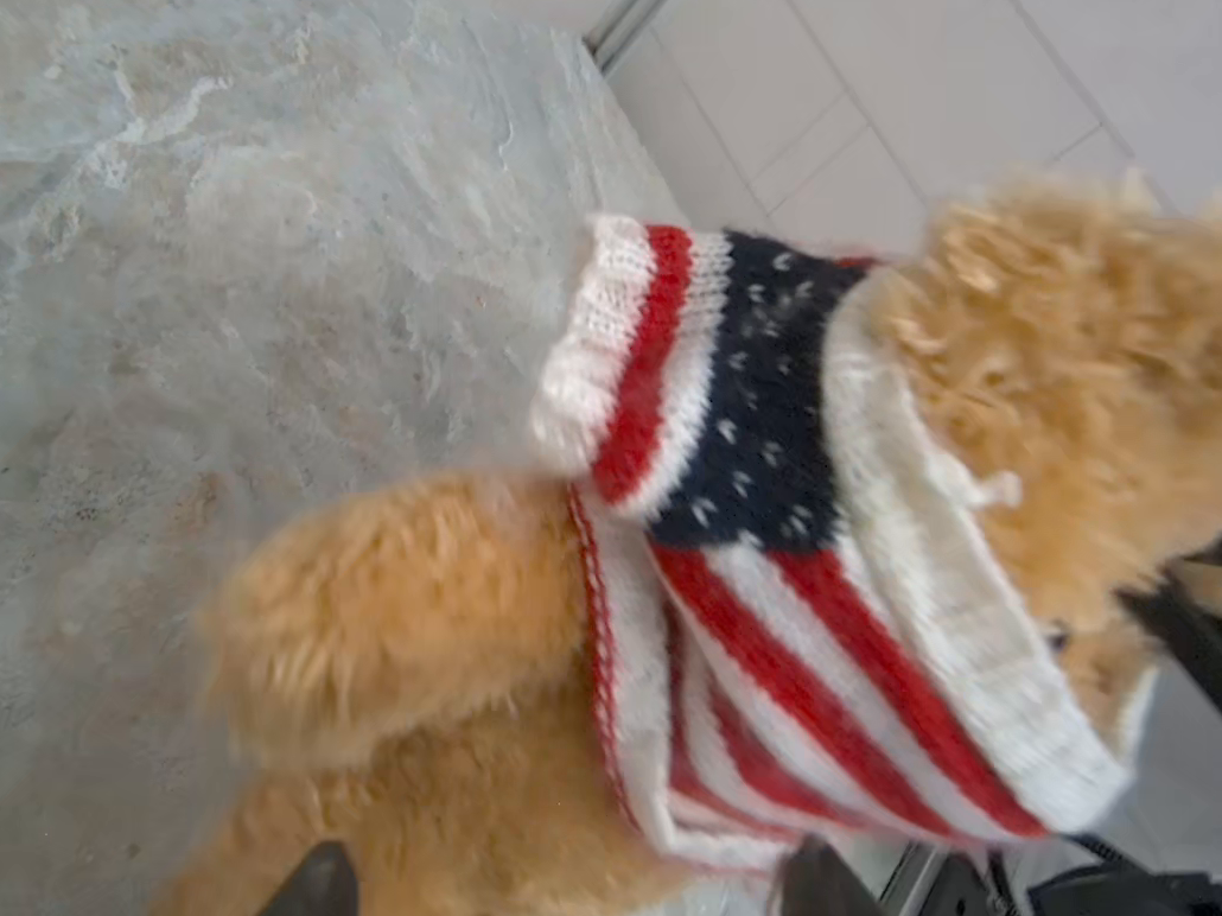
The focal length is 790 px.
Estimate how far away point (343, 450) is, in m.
0.375
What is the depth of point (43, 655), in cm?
25.8
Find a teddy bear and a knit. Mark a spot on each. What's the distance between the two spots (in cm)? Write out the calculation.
Teddy bear: pixel (514, 628), depth ~ 13.0 cm
Knit: pixel (831, 682), depth ~ 11.5 cm
Gap across the image ~ 4.7 cm
Depth gap = 13.0 - 11.5 = 1.5 cm
Distance = sqrt(gap across the image**2 + depth gap**2) = sqrt(4.7**2 + 1.5**2) = 4.9 cm
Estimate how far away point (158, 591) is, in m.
0.291
